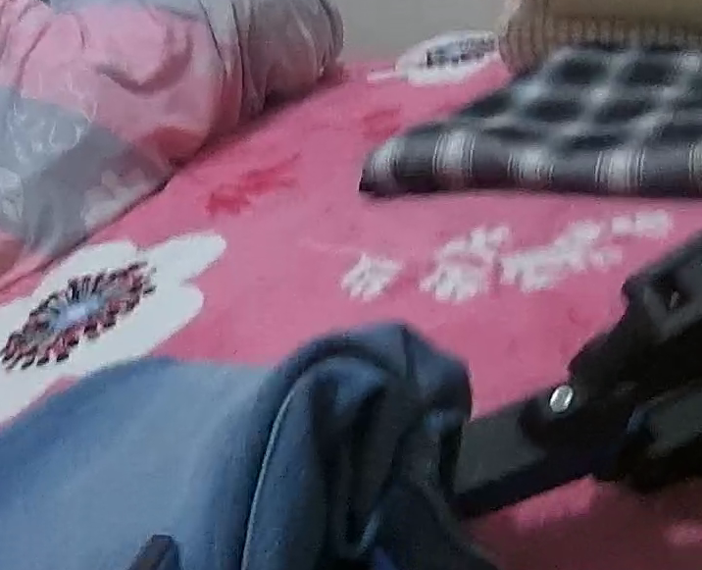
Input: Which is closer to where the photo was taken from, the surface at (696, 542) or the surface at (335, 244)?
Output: The surface at (696, 542).
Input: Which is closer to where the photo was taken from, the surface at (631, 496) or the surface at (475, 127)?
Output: The surface at (631, 496).
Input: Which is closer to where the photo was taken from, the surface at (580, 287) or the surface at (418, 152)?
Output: The surface at (580, 287).
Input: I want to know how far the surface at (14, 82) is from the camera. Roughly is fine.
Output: 70 cm.
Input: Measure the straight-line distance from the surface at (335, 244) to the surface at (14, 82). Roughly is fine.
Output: 46 cm.
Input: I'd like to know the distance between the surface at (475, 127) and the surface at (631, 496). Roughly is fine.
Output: 32 cm.
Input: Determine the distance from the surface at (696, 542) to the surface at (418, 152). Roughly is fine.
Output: 34 cm.
